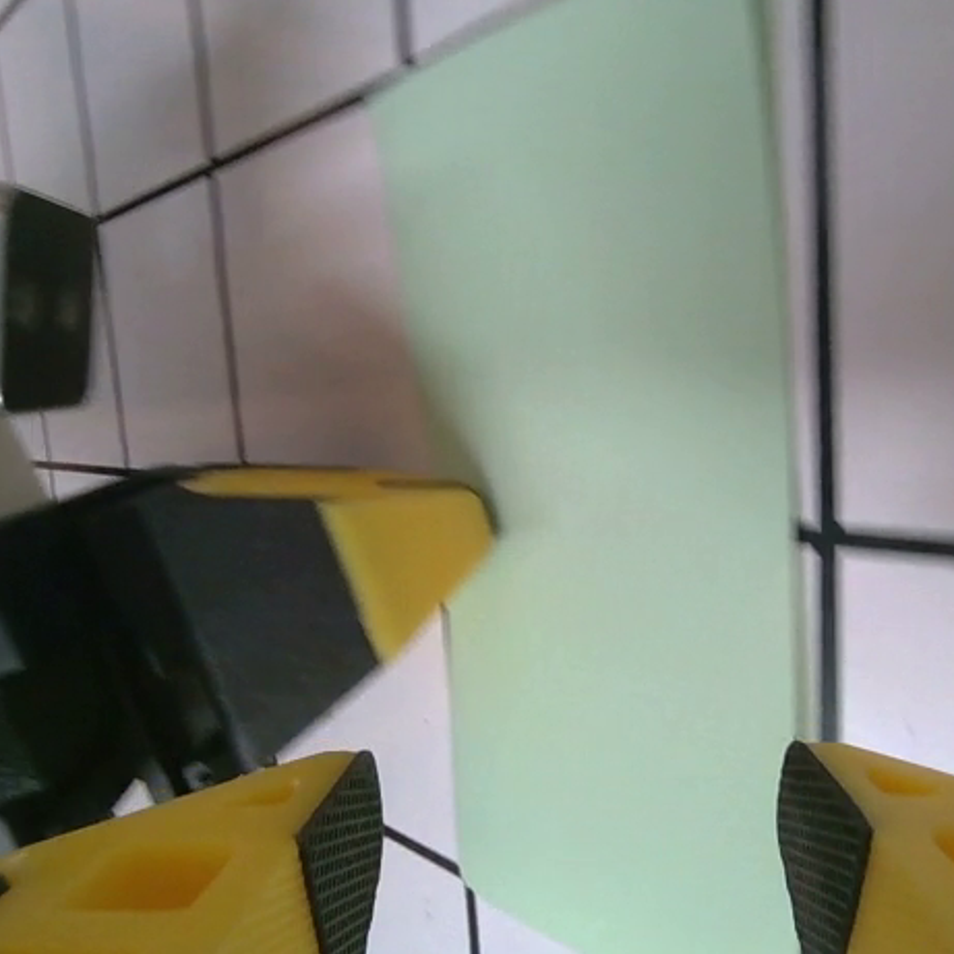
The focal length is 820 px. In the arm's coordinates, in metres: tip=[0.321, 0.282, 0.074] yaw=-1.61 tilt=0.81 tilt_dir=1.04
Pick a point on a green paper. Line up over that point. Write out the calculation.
Green paper: pixel (578, 166)
Where the gripper would land: (827, 654)
Offset right in the picture ~ -0.050 m
Offset up in the picture ~ 0.088 m
Picture right, in the arm's axes = (cos(yaw), sin(yaw)) = (cos(-1.61), sin(-1.61)) = (-0.039, -0.999)
Picture up, in the arm's axes = (-sin(yaw), cos(yaw)) = (0.999, -0.039)
Move = offset right * picture right + offset up * picture up = -0.050 * (-0.039, -0.999) + 0.088 * (0.999, -0.039) = (0.090, 0.047) m
Target = tip + move = (0.321, 0.282) + (0.090, 0.047) = (0.411, 0.329) m
Length of the move = sqrt(0.090**2 + 0.047**2) = 0.102 m
Lined up to begin with (within 0.02 m)? 0.102 >= 0.02, so no
